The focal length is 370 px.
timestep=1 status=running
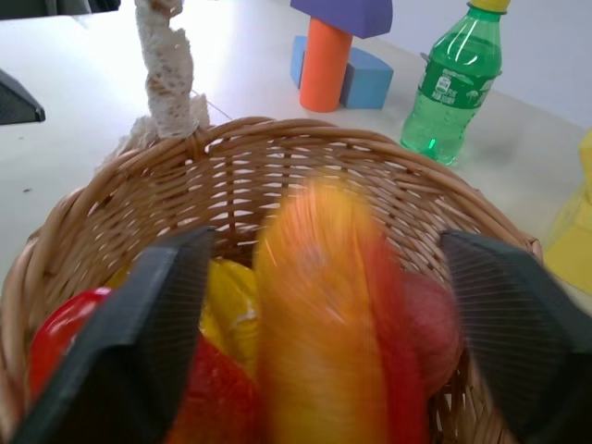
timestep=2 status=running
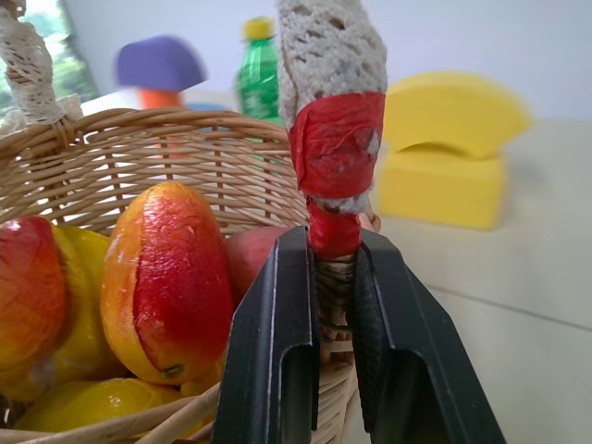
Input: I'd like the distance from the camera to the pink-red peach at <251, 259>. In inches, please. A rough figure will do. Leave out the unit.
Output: 7
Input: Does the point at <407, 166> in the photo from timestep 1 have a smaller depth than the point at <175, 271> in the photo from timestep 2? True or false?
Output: False.
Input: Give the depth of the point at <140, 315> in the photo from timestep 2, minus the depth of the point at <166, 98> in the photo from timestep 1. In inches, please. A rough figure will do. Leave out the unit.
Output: -1
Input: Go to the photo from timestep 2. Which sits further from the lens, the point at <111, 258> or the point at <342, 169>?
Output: point at <111, 258>
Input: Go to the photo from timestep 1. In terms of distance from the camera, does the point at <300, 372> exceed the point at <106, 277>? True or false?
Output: False.
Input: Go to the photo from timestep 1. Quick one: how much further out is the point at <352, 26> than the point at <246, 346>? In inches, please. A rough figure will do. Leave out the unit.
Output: 8
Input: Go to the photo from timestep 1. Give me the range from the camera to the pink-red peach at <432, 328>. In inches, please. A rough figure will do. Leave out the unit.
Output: 6
